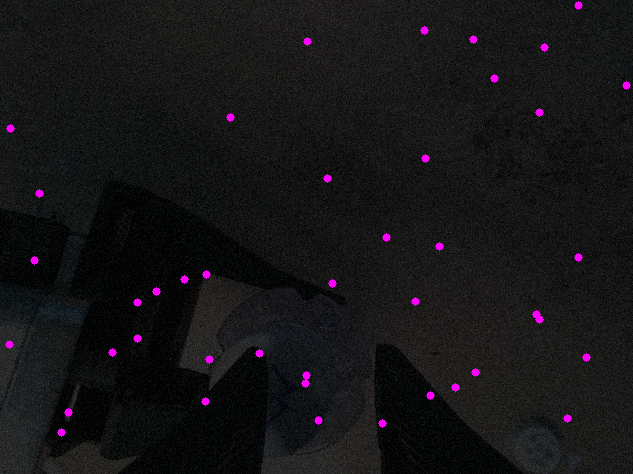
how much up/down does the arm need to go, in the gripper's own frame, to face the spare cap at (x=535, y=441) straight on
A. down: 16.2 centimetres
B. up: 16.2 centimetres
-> A.
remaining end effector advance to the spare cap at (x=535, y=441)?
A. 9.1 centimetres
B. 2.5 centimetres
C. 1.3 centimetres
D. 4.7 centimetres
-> A.
